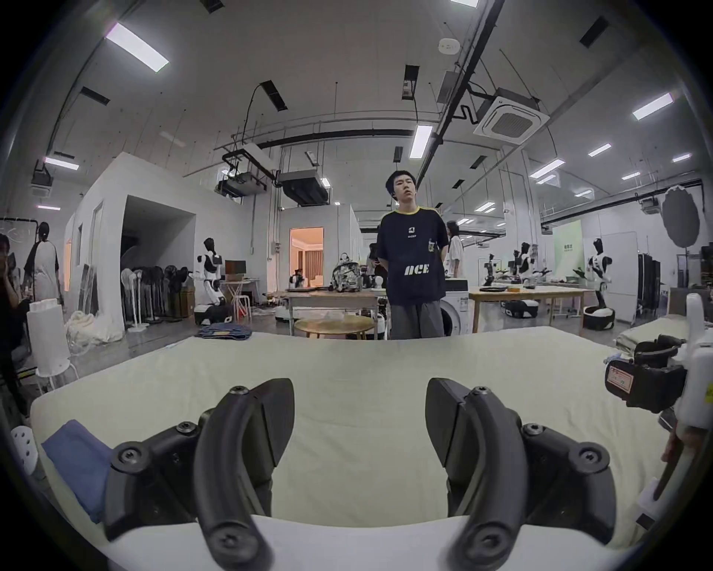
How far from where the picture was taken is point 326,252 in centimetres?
649.8

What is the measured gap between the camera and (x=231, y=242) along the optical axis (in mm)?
5167

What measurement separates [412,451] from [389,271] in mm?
1170

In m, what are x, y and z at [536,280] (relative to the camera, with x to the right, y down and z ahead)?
(3.712, -0.124, 3.344)

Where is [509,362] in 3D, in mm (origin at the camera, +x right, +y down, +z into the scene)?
(559, 280, 610)

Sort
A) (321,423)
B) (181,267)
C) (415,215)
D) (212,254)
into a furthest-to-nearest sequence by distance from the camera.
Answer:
(181,267) > (212,254) > (415,215) > (321,423)

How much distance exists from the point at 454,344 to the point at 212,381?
950mm

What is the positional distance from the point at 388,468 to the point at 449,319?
1.397 m

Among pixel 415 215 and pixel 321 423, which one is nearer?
pixel 321 423

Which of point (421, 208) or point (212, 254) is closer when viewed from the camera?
point (421, 208)

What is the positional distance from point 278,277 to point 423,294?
6056 millimetres

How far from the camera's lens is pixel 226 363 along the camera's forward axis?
617 mm

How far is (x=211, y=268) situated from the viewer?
3157 millimetres

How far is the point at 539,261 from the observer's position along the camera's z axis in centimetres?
501.1

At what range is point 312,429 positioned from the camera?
366 mm

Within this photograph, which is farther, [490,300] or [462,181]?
[462,181]

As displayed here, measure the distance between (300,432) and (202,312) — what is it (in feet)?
11.922

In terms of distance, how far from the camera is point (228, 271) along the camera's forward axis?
468.4 cm

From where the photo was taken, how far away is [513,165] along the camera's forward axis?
16.551 ft

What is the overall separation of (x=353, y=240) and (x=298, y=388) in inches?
265.88

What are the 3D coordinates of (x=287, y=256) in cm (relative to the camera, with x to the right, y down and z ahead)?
(-224.8, -95.1, 655.1)

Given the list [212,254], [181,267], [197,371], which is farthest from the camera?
[181,267]

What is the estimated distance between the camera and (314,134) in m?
3.502
